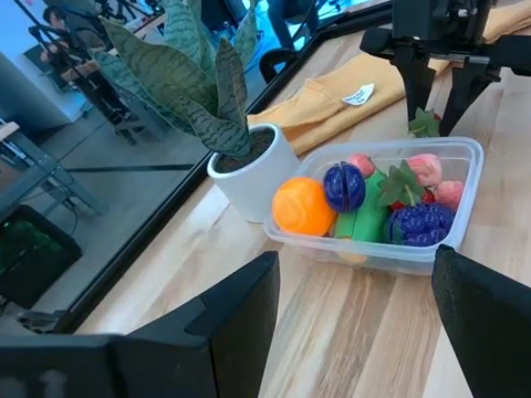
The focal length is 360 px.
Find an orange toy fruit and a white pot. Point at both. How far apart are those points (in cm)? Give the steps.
Orange toy fruit: at (302, 213), depth ≈ 29.4 cm
White pot: at (248, 186), depth ≈ 38.0 cm
Gap in the image plane ≈ 6.7 cm
Depth gap = 38.0 − 29.4 = 8.6 cm
Distance = √(gap in the image plane² + depth gap²) = √(6.7² + 8.6²) = 10.9 cm
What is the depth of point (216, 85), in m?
0.324
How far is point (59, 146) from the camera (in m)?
4.655
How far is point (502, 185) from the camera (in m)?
0.311
